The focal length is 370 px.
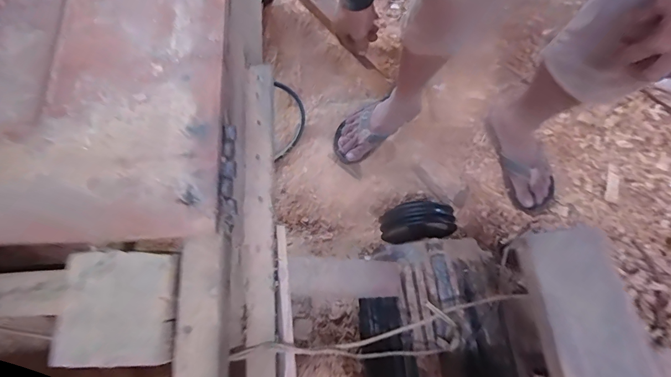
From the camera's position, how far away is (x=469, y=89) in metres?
0.970

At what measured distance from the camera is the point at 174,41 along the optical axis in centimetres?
41.9

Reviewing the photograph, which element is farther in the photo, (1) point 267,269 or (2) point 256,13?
(2) point 256,13

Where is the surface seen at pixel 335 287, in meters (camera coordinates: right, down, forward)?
(-0.001, 0.147, 0.562)

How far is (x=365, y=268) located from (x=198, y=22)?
416 millimetres

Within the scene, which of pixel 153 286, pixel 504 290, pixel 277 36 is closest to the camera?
pixel 153 286

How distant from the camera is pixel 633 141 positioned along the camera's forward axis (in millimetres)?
949

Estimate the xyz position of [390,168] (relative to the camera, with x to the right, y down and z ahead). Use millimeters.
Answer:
(137, -52, 948)

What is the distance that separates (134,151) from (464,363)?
53.2 cm

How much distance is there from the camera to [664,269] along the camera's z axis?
0.791 meters

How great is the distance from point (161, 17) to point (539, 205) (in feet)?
2.772

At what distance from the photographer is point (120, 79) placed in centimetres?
40.2

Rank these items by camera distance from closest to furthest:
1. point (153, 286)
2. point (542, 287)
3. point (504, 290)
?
point (153, 286) < point (542, 287) < point (504, 290)

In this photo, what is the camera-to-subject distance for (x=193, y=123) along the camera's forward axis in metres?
0.389

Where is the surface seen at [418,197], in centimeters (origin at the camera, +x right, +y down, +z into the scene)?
(19.8, 2.0, 90.5)

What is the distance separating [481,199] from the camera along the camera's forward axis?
887 mm

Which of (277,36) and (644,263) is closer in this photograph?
(644,263)

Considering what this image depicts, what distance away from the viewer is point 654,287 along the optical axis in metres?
0.766

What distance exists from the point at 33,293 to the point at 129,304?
0.231 meters

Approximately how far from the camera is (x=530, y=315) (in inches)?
25.18

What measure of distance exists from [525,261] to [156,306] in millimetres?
367

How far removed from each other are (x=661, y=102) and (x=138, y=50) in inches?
46.95

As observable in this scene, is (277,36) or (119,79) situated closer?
(119,79)
